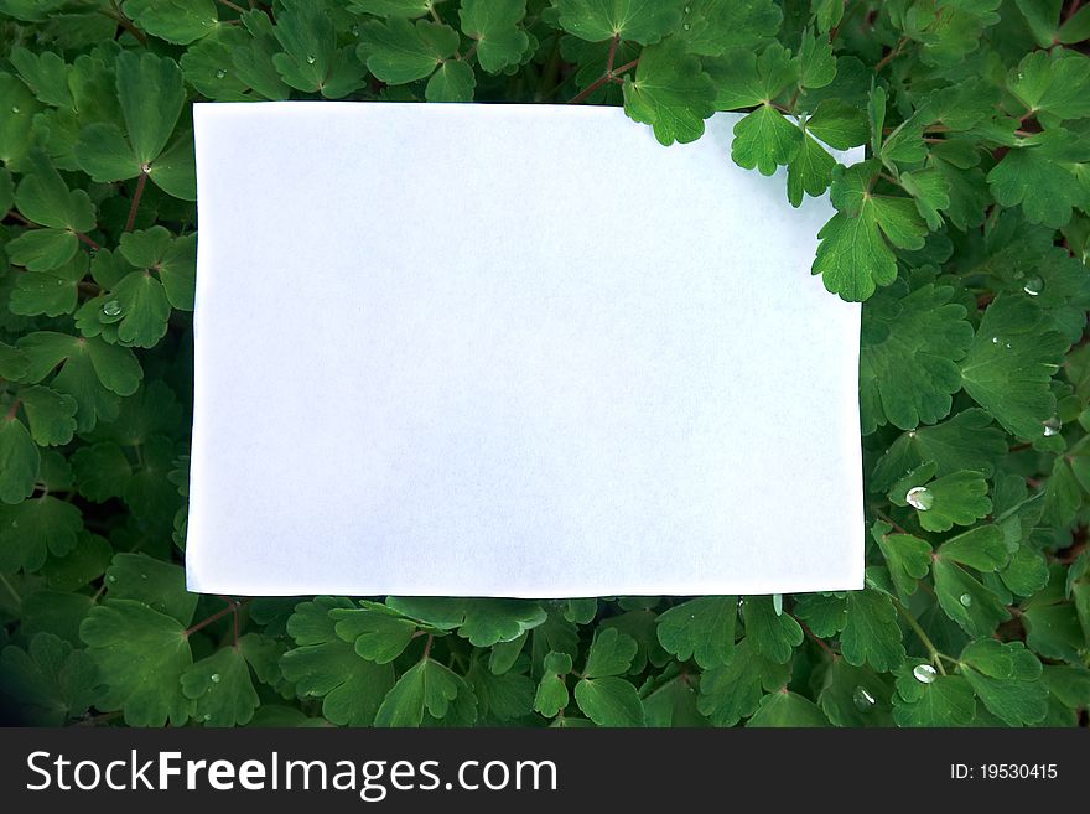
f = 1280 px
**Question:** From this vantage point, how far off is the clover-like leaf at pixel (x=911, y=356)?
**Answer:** 29.2 cm

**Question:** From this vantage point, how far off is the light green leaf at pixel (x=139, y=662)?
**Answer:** 29.5 cm

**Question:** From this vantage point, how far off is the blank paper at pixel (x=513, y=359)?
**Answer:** 28.3 cm

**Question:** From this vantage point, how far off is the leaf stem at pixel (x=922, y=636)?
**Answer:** 29.8 cm

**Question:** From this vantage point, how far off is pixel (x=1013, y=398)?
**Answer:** 30.1 cm

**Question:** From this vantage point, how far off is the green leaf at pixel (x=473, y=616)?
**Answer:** 28.3 cm

